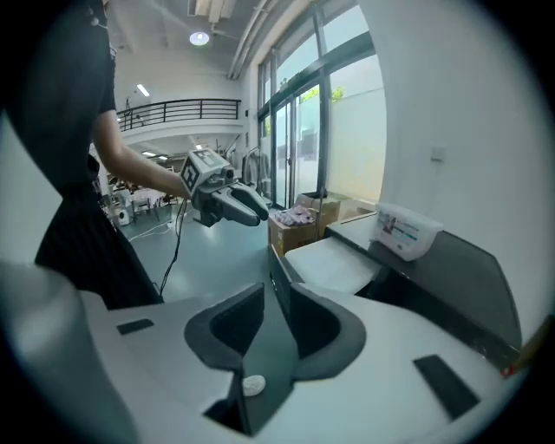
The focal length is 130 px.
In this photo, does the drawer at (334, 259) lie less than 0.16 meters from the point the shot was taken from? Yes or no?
no
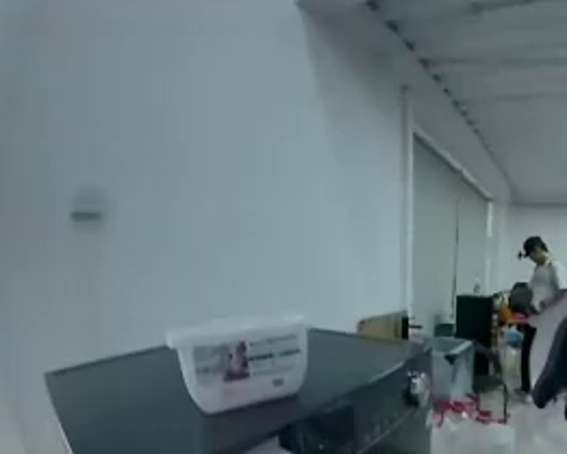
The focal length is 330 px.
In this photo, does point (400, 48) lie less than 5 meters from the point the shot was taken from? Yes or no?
yes
